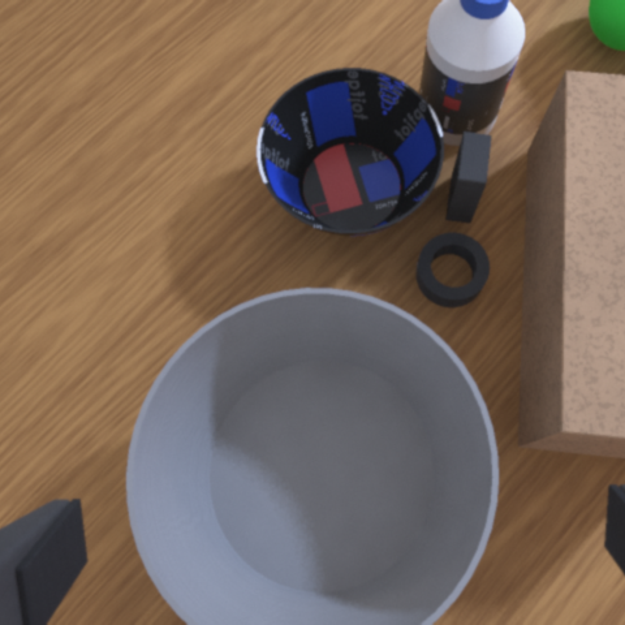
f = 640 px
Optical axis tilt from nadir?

17 degrees.

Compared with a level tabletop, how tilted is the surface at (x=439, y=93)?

90 degrees.

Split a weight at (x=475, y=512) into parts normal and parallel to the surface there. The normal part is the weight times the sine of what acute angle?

12 degrees.

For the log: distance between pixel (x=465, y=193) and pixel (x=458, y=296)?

70mm.

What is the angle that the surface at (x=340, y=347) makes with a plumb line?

19 degrees.

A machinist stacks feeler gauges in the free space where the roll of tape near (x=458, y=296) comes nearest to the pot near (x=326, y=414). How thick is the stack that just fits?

58mm.

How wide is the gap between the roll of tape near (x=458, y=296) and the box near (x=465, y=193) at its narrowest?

17mm.

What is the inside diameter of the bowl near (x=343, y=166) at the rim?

121mm.

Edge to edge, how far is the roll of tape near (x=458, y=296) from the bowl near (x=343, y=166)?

25mm.

